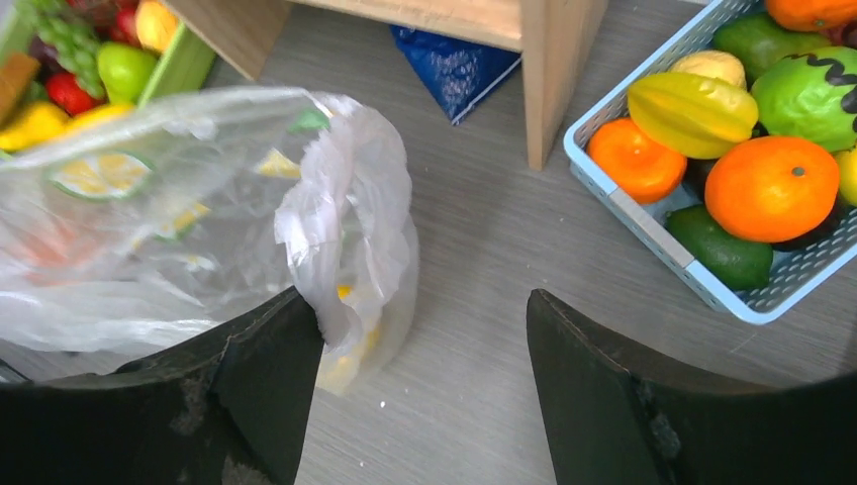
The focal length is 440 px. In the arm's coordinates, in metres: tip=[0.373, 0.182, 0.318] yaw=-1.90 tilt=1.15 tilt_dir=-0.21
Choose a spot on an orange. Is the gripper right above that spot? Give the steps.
Orange: pixel (772, 184)
Going straight down, the gripper lands at: (501, 335)
Gap right in the picture ≈ 0.196 m
Gap up in the picture ≈ 0.093 m
Picture right, in the arm's axes = (cos(yaw), sin(yaw)) = (cos(-1.90), sin(-1.90)) = (-0.323, -0.946)
Picture up, in the arm's axes = (-sin(yaw), cos(yaw)) = (0.946, -0.323)
Move = gap right * picture right + gap up * picture up = 0.196 * (-0.323, -0.946) + 0.093 * (0.946, -0.323) = (0.025, -0.215) m
Target = tip + move = (0.373, 0.182) + (0.025, -0.215) = (0.398, -0.033) m
Length of the move = sqrt(0.025^2 + (-0.215)^2) = 0.216 m
Lined up (within 0.02 m)? 0.216 >= 0.02, so no
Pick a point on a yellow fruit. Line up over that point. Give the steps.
Yellow fruit: pixel (719, 65)
Going straight down, the gripper lands at: (501, 335)
Gap right in the picture ≈ 0.196 m
Gap up in the picture ≈ 0.218 m
Picture right, in the arm's axes = (cos(yaw), sin(yaw)) = (cos(-1.90), sin(-1.90)) = (-0.323, -0.946)
Picture up, in the arm's axes = (-sin(yaw), cos(yaw)) = (0.946, -0.323)
Move = gap right * picture right + gap up * picture up = 0.196 * (-0.323, -0.946) + 0.218 * (0.946, -0.323) = (0.143, -0.256) m
Target = tip + move = (0.373, 0.182) + (0.143, -0.256) = (0.516, -0.074) m
Length of the move = sqrt(0.143^2 + (-0.256)^2) = 0.293 m
Lined up before the move (within 0.02 m)? 0.293 >= 0.02, so no
